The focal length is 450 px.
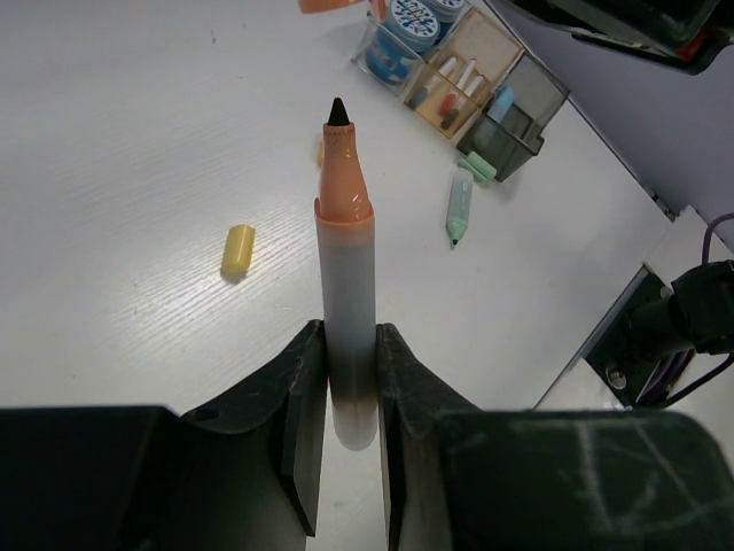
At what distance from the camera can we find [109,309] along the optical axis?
333 millimetres

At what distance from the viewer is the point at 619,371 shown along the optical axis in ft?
1.674

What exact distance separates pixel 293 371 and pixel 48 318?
0.991 ft

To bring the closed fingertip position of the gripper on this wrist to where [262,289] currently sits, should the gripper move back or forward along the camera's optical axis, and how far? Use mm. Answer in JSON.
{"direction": "forward", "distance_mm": 236}

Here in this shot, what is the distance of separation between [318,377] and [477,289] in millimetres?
404

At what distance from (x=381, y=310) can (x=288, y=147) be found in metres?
0.189

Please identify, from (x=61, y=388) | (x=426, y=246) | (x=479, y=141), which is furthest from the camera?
(x=479, y=141)

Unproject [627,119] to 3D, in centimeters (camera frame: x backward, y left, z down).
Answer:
(-70.1, -40.6, -25.6)

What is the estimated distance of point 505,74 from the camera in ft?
1.850

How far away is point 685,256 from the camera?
25.46 inches

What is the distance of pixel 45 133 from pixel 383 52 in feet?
1.149

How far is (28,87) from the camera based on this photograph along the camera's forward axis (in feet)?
1.218

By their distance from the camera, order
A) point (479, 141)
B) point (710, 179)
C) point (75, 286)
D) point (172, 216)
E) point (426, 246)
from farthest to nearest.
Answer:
point (710, 179)
point (479, 141)
point (426, 246)
point (172, 216)
point (75, 286)

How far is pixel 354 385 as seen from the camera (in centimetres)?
12.4

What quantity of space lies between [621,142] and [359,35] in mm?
459

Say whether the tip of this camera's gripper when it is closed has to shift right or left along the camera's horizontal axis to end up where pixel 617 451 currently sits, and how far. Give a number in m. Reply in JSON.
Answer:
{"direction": "right", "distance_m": 0.024}

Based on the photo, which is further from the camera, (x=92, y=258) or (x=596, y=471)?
(x=92, y=258)

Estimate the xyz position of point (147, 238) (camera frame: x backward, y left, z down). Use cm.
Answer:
(-36.3, 18.2, -3.6)

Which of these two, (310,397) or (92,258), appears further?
(92,258)

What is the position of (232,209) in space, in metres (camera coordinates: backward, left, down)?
(-0.403, 0.124, -0.065)

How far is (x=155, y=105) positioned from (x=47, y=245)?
163 millimetres

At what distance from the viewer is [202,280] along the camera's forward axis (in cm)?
36.8

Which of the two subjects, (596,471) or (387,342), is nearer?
(596,471)

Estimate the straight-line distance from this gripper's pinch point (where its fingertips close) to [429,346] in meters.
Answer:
0.291

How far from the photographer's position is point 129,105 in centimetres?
40.1

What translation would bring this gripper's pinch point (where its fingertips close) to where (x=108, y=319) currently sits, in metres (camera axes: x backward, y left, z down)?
(-0.180, 0.188, 0.012)

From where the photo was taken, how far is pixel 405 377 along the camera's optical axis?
9.6 centimetres
